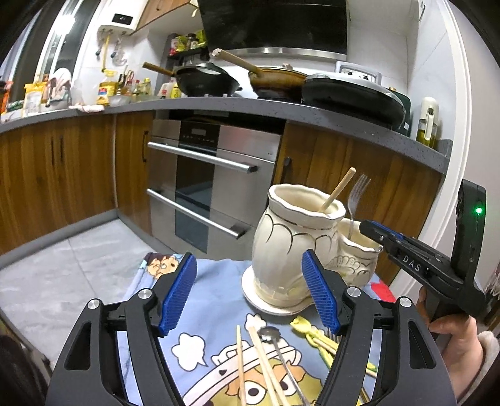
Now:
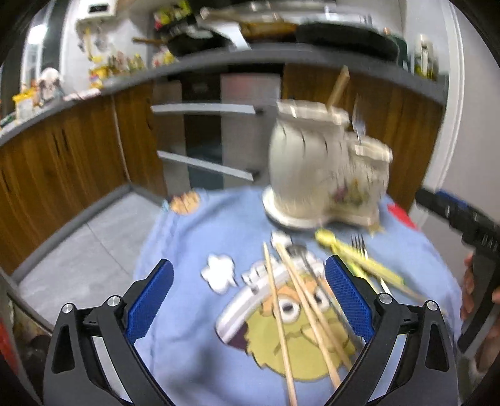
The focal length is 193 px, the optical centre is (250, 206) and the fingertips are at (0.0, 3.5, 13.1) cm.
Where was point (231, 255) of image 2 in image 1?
[203, 336]
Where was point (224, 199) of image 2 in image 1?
[202, 270]
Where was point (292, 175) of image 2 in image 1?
[274, 266]
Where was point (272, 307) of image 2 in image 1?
[237, 389]
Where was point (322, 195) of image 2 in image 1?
[303, 288]
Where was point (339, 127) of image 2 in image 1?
[332, 221]
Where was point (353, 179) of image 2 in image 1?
[339, 271]
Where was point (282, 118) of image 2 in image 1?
[272, 205]
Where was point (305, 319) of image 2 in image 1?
[269, 402]
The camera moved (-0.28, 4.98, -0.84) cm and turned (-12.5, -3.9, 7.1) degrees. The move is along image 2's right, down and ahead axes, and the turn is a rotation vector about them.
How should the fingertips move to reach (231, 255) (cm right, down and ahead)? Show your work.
Same point in image 1: (203, 336)
Lens distortion: too large to triangulate
Depth ≈ 21.3 cm
Right of the camera ≈ -2.1 cm
Down from the camera ≈ 5.6 cm
Offset = (right, down, depth) - fingertips = (-2.1, 5.6, 21.3) - (0.0, 3.5, 13.1) = (-2.1, 2.1, 8.2) cm
If I closed now, would that point be between the fingertips? no
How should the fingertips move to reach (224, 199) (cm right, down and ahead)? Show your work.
Same point in image 1: (202, 270)
Lens distortion: too large to triangulate
Depth ≈ 29.0 cm
Right of the camera = (x - centre x) * depth / focal length = (224 - 250) * 29.0 / 193 = -3.9 cm
Down from the camera = (y - centre y) * depth / focal length = (199 - 206) * 29.0 / 193 = -1.1 cm
Offset = (right, down, depth) - fingertips = (-3.9, -1.1, 29.0) - (0.0, 3.5, 13.1) = (-3.9, -4.6, 15.9) cm
If I closed now, would that point be between the fingertips? no
